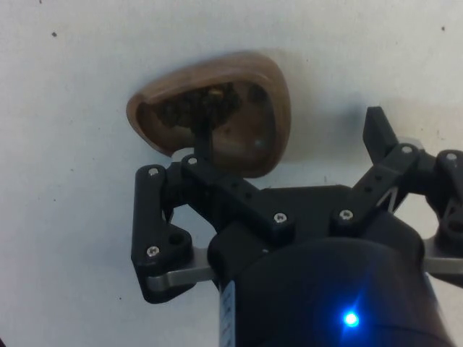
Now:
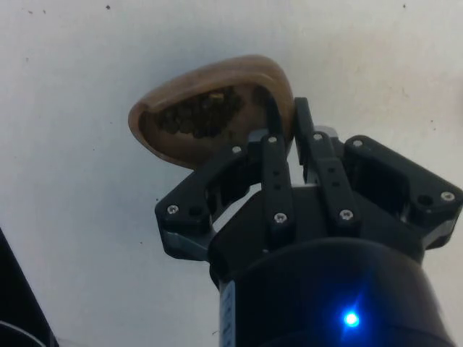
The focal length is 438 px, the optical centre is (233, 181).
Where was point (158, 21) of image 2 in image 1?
[107, 53]
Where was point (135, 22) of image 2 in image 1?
[79, 55]
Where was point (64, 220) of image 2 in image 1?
[21, 275]
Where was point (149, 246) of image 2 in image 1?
[123, 303]
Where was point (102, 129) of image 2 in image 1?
[53, 178]
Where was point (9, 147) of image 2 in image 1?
out of view
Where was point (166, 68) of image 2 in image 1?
[124, 109]
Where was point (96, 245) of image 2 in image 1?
[62, 301]
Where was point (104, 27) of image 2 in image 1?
[40, 61]
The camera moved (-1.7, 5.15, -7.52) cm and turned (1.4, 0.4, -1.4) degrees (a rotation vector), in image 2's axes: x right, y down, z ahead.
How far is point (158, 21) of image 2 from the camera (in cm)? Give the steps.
Match in image 1: (107, 53)
Lens distortion: small
Without the rotation = (107, 53) rotated by (-1.4, -0.4, 1.4) degrees = (108, 61)
Shift in x = 108 − 158 = -50 px
Pixels from centre = 108 − 233 = -125 px
Depth = (focal length × move right − pixels from centre × move ahead) / shift = (438 × (-1.7) − (-125) × (-7.52)) / (-50) = (-744.6 − 940) / (-50) = -1684.6 / (-50) = 33.7 cm
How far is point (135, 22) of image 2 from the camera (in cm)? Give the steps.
Match in image 1: (79, 55)
Lens distortion: small
Without the rotation = (79, 55) rotated by (-1.4, -0.4, 1.4) degrees = (80, 62)
Shift in x = 80 − 135 = -55 px
Pixels from centre = 80 − 233 = -153 px
Depth = (focal length × move right − pixels from centre × move ahead) / shift = (438 × (-1.7) − (-153) × (-7.52)) / (-55) = (-744.6 − 1150.56) / (-55) = -1895.16 / (-55) = 34.5 cm
